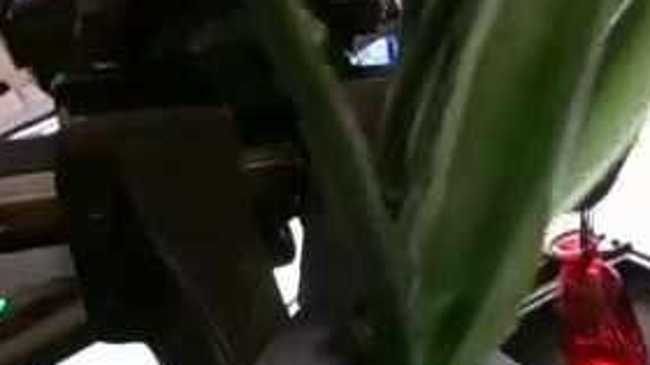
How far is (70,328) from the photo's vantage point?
3.009 feet

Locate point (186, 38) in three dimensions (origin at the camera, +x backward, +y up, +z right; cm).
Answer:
(-15.6, 3.0, -2.9)

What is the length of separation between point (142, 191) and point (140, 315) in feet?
0.102

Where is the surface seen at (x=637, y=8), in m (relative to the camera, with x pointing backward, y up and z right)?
(-0.074, 0.017, 0.030)

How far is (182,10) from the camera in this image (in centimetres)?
15.7

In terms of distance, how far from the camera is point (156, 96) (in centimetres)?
15.5

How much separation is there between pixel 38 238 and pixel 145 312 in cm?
2.8

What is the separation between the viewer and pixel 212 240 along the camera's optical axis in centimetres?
12.7

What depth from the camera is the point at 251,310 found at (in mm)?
123

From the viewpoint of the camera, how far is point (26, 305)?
37.99 inches

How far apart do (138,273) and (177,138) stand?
0.091 feet

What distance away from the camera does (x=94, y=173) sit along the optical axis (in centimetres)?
13.1

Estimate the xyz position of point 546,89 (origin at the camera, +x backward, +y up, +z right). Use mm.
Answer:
(-73, 9, 21)

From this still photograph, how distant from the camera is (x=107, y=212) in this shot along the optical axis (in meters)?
0.135

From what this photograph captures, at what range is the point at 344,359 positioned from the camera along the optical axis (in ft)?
0.259
